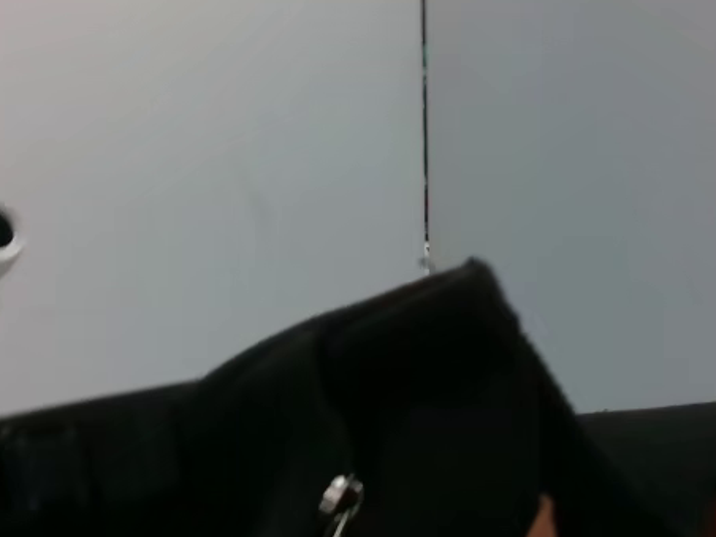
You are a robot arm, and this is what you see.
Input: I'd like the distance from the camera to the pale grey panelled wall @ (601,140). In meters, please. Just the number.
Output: 0.728
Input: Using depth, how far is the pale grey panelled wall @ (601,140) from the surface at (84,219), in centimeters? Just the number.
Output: 41.3
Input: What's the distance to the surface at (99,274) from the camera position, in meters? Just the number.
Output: 0.788
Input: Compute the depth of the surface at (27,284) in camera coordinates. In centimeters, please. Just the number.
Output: 76.0
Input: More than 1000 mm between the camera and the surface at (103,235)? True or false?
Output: false
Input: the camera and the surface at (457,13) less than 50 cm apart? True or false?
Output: false
